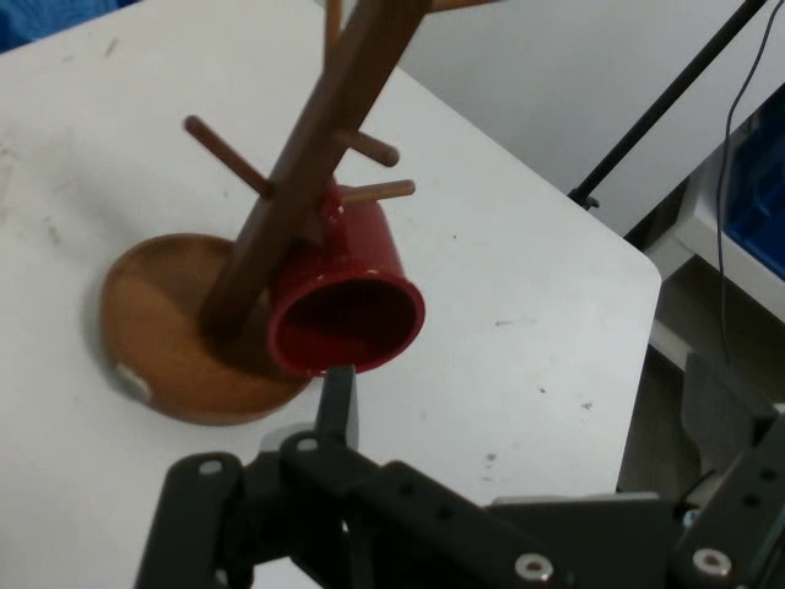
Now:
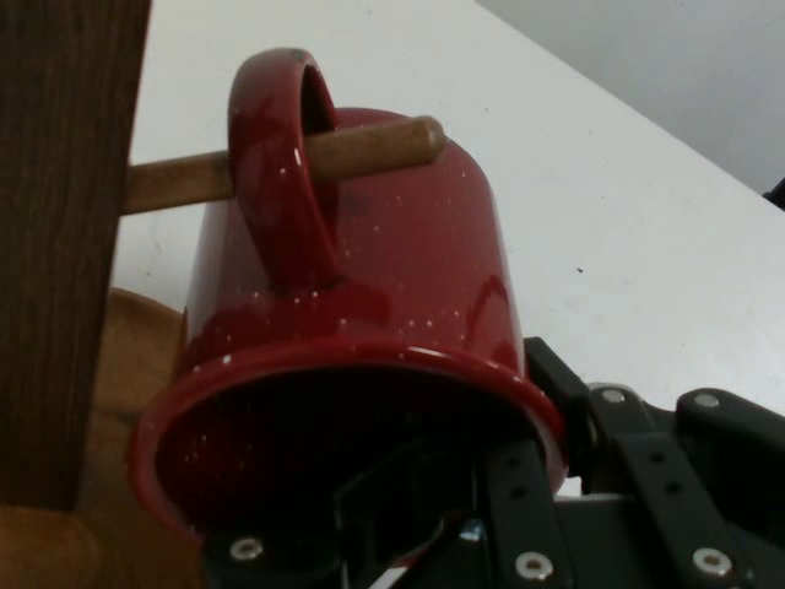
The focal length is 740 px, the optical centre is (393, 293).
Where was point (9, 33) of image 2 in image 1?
[304, 161]
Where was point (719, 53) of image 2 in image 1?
[551, 88]
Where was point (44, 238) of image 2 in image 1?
[284, 218]
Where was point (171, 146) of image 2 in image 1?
hidden
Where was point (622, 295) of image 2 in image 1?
[476, 254]
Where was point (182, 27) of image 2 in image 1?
[216, 79]
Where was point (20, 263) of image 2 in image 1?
[272, 226]
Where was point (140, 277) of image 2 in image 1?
[228, 234]
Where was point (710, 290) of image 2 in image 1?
[525, 253]
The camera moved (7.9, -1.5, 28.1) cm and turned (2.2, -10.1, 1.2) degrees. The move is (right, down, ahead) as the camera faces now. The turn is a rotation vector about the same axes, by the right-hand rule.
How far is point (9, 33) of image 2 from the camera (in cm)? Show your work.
Same point in image 1: (304, 161)
Lens distortion: small
Without the rotation = (304, 161) rotated by (-2.2, 10.1, -1.2) degrees = (433, 191)
Shift in x = 433 - 9 = 424 px
Pixels from centre = 433 - 393 = 40 px
Depth = (focal length * move right - pixels from centre * move ahead) / shift = (740 * 7.9 - 40 * 28.1) / 424 = (5846 - 1124) / 424 = 4722 / 424 = 11.1 cm
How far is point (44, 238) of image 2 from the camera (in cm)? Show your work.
Same point in image 1: (284, 218)
Lens distortion: small
Without the rotation = (284, 218) rotated by (-2.2, 10.1, -1.2) degrees = (414, 248)
Shift in x = 414 - 44 = 370 px
Pixels from centre = 414 - 393 = 21 px
Depth = (focal length * move right - pixels from centre * move ahead) / shift = (740 * 7.9 - 21 * 28.1) / 370 = (5846 - 590.1) / 370 = 5255.9 / 370 = 14.2 cm
